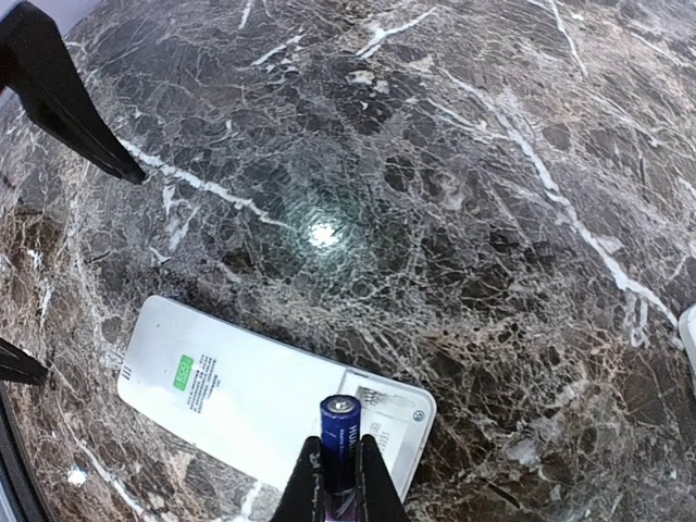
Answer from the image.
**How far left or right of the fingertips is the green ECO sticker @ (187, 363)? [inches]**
Left by 2.5 inches

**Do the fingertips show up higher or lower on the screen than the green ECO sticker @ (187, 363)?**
Lower

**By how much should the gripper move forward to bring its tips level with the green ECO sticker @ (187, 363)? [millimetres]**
49 millimetres

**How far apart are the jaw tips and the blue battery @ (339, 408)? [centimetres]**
1.9 centimetres

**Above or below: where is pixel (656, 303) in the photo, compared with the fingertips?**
Above

